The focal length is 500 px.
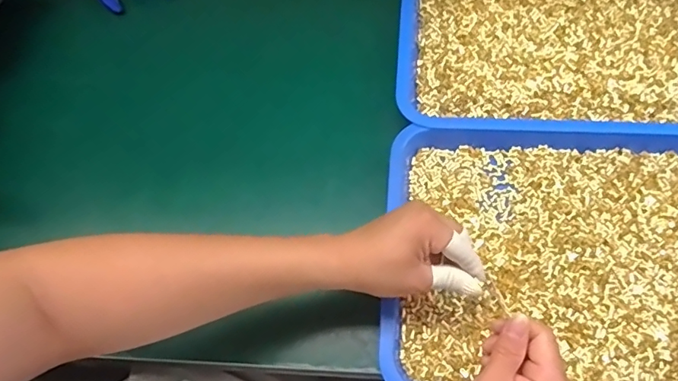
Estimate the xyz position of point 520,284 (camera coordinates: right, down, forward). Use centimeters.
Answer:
(18.2, 9.5, 48.3)

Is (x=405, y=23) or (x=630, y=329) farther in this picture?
(x=405, y=23)

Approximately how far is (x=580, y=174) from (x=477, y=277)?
20.0cm

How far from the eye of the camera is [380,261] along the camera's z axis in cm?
41.5

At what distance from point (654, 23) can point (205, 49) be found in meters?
0.611

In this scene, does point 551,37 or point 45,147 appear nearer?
point 551,37

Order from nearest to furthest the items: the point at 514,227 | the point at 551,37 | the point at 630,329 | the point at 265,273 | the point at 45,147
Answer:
the point at 265,273, the point at 630,329, the point at 514,227, the point at 551,37, the point at 45,147

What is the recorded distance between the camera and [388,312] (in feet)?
1.566

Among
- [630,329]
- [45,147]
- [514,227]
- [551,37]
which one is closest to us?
[630,329]

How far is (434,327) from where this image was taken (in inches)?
19.21

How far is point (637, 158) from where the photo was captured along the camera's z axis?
1.732 feet

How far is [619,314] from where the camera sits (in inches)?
18.26

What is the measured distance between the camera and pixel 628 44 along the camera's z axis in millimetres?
578

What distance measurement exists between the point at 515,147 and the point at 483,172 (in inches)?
1.81

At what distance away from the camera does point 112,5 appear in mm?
733

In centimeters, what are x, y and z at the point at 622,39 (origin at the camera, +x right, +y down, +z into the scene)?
(34.3, -18.2, 58.3)

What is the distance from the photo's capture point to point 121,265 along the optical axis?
1.235 ft

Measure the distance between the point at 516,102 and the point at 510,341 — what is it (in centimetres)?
30.3

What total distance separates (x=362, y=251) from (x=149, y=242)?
163 mm

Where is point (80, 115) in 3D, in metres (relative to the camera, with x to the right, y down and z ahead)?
(-0.347, -0.100, 0.735)

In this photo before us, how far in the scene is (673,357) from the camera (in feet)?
1.454

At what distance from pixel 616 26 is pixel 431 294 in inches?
15.96

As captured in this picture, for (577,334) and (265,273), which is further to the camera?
(577,334)
